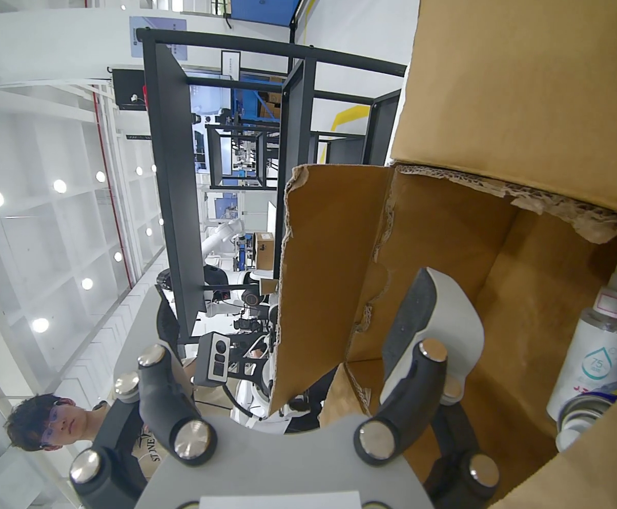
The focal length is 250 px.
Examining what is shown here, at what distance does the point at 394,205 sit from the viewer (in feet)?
0.70

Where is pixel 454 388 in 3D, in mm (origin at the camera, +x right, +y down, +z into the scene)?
(46, 42, 77)

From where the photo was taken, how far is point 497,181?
0.12 meters

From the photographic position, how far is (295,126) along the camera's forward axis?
24.75 inches

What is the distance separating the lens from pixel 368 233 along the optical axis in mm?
216

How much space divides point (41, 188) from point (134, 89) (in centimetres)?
210.3

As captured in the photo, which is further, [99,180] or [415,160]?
[99,180]

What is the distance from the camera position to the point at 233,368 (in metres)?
0.33

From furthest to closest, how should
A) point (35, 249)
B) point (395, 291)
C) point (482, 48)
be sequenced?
1. point (35, 249)
2. point (395, 291)
3. point (482, 48)

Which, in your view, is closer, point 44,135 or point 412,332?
point 412,332

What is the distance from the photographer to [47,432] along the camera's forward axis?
2.195ft

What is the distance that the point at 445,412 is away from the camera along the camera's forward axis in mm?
78

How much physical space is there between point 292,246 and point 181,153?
2.030 feet

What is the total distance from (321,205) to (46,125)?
493.5 cm

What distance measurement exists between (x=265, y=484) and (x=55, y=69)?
12.232 ft

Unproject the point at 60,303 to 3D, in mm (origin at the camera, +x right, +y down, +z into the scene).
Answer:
(-3656, 728, 3320)

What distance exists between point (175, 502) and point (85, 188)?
544.4cm

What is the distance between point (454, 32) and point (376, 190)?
0.10m

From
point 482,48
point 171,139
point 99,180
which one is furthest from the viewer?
point 99,180

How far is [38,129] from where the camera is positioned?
2.90m

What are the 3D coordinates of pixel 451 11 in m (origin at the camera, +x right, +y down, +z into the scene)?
(0.078, -0.132, 0.127)

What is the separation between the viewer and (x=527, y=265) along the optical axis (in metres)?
0.24
